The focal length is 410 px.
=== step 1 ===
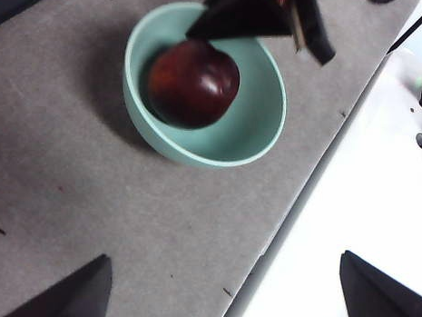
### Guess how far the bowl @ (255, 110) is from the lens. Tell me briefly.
Approximately 12.8 inches.

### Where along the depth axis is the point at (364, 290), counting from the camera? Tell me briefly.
The camera is 3.9 inches from the point at (364, 290).

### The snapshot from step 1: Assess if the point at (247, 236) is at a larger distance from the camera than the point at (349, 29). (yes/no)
No.

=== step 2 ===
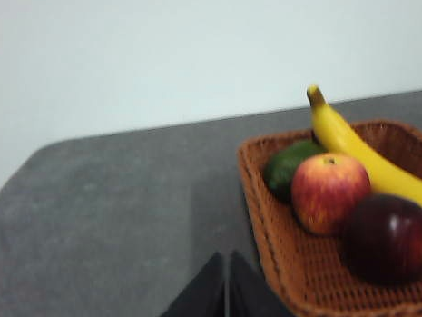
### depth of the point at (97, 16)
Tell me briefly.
That's 26.2 inches.

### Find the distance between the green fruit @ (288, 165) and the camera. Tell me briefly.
16.0 inches.

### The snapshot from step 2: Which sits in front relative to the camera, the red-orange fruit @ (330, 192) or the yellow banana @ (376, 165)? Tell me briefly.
I'd say the red-orange fruit.

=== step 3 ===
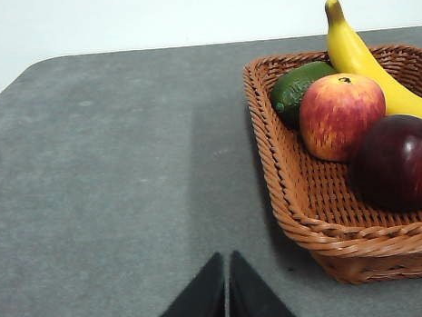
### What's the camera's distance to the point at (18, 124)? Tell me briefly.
19.5 inches, roughly.

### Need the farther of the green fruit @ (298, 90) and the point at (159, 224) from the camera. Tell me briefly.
That would be the green fruit @ (298, 90).

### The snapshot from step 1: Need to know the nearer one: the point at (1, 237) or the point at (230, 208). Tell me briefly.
The closer one is the point at (1, 237).

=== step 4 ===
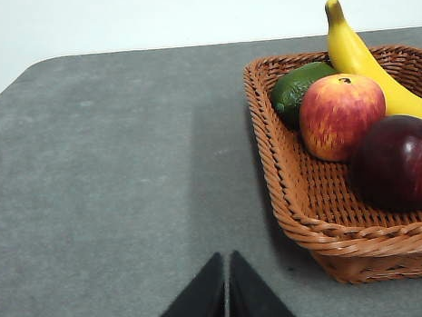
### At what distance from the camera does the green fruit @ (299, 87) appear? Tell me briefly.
The green fruit @ (299, 87) sits about 15.0 inches away.

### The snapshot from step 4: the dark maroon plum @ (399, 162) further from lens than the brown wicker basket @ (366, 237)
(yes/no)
Yes.

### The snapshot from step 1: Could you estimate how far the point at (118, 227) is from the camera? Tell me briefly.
I'd say 11.4 inches.

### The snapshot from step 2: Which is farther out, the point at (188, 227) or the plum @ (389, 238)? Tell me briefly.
The point at (188, 227) is the farther one.

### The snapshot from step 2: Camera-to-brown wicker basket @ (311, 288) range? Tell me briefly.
Depth: 12.3 inches.

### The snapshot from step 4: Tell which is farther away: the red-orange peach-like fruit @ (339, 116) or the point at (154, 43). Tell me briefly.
Farther: the point at (154, 43)

